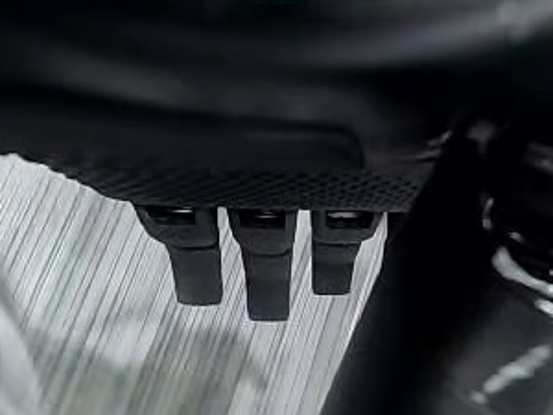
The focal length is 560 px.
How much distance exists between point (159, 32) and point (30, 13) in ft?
0.04

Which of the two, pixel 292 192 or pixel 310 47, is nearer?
pixel 310 47

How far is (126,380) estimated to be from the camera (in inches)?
23.97

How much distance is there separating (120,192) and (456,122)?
5.4 cm

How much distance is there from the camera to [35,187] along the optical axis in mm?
642

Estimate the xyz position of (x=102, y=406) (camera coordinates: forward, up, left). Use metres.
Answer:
(0.592, -0.213, 0.187)

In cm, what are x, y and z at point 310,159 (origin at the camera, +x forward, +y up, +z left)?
(6.9, 0.5, -0.4)

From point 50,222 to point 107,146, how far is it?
0.61 meters

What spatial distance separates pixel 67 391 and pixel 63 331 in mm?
64

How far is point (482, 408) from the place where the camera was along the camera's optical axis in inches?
2.08

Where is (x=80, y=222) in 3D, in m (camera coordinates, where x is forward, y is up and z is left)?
(0.648, -0.020, 0.216)

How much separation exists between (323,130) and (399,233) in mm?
15

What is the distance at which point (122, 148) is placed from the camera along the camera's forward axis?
0.07m

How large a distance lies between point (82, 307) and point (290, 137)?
60.5cm

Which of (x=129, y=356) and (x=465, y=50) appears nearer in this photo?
(x=465, y=50)

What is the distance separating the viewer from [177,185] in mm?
84

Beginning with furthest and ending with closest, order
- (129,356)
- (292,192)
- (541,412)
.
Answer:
(129,356) → (292,192) → (541,412)

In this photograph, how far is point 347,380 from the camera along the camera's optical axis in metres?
0.07

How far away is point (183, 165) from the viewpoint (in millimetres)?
75

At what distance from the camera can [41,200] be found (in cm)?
64.0

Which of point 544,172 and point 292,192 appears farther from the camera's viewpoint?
point 292,192

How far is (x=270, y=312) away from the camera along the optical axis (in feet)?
0.68

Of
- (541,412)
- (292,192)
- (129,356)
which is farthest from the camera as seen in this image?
(129,356)
